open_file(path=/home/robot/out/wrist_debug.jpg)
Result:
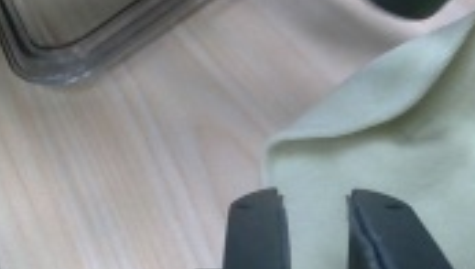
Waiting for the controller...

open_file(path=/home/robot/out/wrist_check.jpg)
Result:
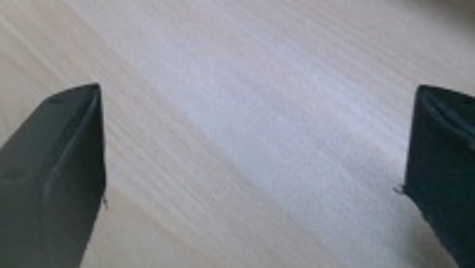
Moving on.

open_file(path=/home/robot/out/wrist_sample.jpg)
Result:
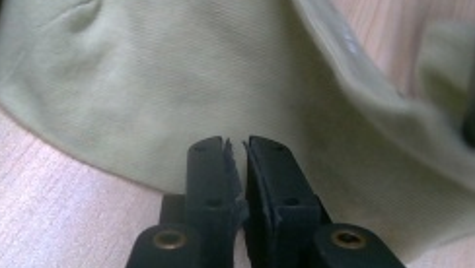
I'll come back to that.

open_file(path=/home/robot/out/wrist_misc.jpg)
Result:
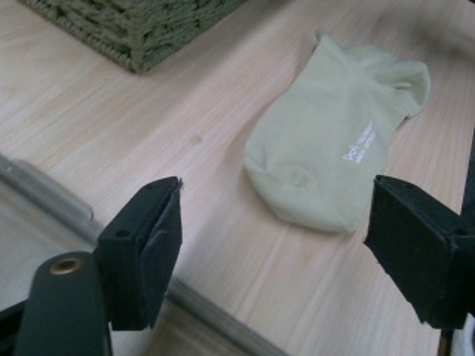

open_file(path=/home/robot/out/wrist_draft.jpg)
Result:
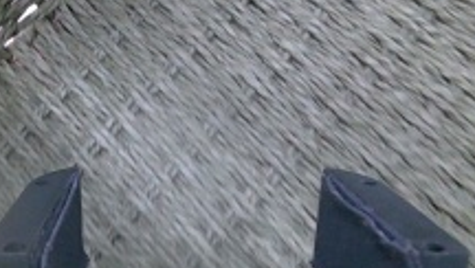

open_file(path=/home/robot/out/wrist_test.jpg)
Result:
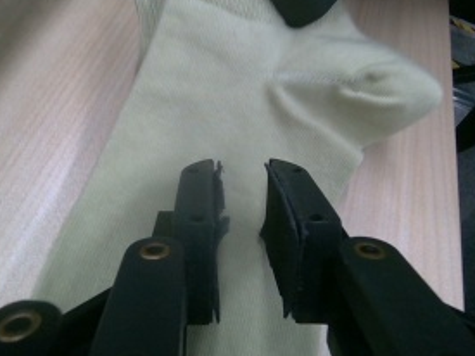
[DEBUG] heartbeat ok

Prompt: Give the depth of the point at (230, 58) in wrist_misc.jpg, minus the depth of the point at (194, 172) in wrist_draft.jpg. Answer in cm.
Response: 3.8 centimeters

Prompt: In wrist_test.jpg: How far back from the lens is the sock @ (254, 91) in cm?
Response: 13.4 centimeters

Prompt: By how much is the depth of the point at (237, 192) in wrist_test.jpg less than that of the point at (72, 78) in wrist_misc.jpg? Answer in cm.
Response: 6.4 centimeters

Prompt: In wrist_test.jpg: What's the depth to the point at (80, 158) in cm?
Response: 11.7 centimeters

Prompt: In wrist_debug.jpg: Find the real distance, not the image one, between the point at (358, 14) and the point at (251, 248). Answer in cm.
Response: 11.2 centimeters

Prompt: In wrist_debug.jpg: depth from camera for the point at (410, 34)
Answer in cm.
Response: 16.4 centimeters

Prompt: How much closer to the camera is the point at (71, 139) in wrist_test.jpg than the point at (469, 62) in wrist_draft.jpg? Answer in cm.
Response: 6.7 centimeters

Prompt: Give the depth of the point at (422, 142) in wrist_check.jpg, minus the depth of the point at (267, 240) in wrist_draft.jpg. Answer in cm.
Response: -7.7 centimeters

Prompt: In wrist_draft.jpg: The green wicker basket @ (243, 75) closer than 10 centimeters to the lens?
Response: no

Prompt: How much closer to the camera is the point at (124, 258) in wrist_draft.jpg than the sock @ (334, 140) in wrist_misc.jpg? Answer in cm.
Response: 2.9 centimeters

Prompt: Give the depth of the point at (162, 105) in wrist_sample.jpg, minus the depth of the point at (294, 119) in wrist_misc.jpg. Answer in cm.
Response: -8.9 centimeters

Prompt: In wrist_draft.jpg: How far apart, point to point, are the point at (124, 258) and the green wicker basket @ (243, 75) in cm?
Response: 8.1 centimeters

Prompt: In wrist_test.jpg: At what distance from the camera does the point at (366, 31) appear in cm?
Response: 18.9 centimeters

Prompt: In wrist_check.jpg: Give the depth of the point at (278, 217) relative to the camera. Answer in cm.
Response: 13.5 centimeters

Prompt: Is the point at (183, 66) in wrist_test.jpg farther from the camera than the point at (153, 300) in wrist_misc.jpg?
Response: yes

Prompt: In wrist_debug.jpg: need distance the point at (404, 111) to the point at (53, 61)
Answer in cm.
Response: 12.5 centimeters

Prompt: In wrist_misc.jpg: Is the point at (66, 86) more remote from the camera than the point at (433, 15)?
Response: no

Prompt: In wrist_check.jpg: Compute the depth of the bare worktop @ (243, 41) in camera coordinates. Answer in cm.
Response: 16.2 centimeters

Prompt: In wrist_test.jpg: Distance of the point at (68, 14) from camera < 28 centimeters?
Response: yes

